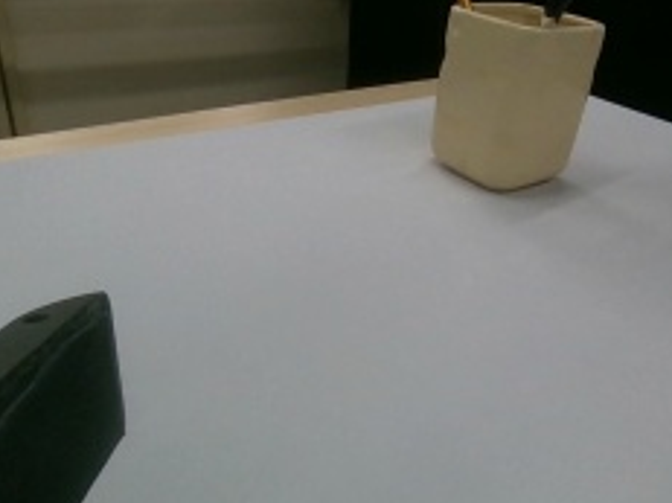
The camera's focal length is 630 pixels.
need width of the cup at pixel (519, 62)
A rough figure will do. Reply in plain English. The breadth of the cup at pixel (519, 62) is about 10 centimetres.
